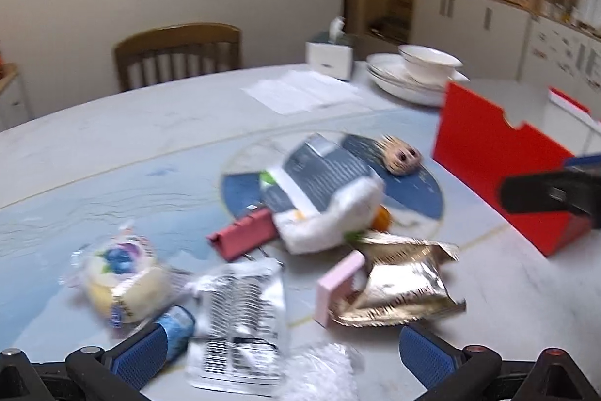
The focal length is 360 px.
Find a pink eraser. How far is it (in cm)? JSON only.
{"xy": [340, 285], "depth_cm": 23.3}
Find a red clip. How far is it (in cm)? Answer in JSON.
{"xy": [243, 232], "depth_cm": 29.9}
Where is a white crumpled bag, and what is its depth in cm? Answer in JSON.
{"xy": [320, 360], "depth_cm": 20.6}
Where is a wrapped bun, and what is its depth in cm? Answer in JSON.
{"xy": [124, 278], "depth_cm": 22.8}
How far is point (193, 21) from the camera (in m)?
1.119
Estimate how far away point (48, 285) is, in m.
0.274
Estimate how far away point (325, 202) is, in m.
0.284
